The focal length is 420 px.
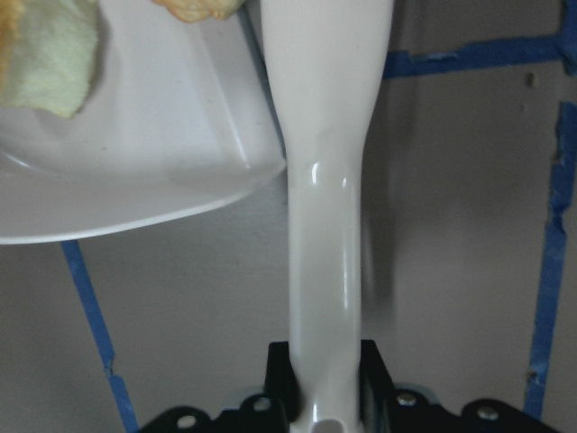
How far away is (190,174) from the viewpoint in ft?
0.650

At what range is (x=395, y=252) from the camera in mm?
201

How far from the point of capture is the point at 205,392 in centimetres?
24.8

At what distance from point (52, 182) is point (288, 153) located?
5.30 inches

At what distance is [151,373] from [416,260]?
16.6 centimetres

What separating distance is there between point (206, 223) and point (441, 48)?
13.1 centimetres

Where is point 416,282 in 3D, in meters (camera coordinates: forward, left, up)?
(0.205, -0.061, -0.032)

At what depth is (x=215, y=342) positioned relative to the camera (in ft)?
0.768

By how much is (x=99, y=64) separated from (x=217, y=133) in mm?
59

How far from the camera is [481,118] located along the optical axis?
0.174m

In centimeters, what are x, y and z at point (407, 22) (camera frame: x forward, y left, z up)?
(16.5, -4.6, 7.7)

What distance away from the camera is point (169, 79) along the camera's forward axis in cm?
18.3

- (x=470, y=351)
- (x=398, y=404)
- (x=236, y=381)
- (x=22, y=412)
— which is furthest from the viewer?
(x=22, y=412)

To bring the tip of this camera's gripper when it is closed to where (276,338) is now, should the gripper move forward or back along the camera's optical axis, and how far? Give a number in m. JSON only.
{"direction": "forward", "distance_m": 0.068}

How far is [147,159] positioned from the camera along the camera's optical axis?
198mm

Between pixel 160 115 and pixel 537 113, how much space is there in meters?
0.161

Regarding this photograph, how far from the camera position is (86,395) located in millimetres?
262

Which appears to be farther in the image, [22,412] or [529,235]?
[22,412]

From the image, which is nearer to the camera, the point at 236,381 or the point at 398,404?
the point at 398,404

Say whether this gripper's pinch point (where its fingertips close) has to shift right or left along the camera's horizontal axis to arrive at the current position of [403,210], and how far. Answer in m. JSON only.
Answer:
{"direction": "right", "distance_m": 0.040}

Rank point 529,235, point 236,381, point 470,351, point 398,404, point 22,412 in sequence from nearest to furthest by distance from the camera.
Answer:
1. point 398,404
2. point 529,235
3. point 470,351
4. point 236,381
5. point 22,412

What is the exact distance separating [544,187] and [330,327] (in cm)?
11.9

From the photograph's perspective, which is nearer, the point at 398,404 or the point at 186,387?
the point at 398,404

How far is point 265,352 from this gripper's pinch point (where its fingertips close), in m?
0.078

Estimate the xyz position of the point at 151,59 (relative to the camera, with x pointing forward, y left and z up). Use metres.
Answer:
(0.181, 0.060, 0.068)

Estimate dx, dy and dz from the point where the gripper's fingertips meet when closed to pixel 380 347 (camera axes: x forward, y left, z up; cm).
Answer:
(6.2, -3.6, -1.2)

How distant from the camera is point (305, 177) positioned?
0.133m
